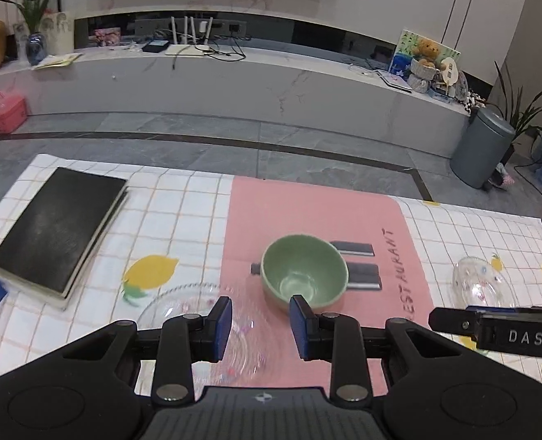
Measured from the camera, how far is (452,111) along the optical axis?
1385mm

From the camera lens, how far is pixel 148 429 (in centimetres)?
4.5

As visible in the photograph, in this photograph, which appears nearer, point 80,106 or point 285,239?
point 285,239

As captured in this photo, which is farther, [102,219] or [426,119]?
[426,119]

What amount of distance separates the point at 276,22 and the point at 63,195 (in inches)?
57.02

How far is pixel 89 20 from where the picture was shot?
48.83 inches

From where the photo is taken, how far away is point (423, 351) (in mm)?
81

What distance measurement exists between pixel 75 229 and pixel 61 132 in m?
1.289

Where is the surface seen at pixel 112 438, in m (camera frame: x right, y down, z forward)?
(-0.029, 0.040, 0.040)

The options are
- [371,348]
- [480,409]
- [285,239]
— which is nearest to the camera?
[480,409]

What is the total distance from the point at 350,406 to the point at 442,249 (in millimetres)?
503

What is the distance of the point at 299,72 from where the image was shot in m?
1.305

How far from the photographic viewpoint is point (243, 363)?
11.91 inches

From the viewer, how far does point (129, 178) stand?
0.472 metres

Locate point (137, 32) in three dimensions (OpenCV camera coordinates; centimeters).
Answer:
(-70.9, -102.4, 132.1)

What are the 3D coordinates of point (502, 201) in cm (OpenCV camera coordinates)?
(137.1, -12.5, 143.7)

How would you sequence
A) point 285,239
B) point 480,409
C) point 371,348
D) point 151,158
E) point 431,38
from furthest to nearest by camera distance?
point 431,38
point 151,158
point 285,239
point 371,348
point 480,409

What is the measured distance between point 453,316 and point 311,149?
50.79 inches

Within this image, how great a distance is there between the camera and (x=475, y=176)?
1.420 meters

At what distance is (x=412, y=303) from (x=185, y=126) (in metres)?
1.288

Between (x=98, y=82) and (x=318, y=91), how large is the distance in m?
1.107

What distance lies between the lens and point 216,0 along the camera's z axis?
48.90 inches

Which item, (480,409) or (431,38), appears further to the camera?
(431,38)
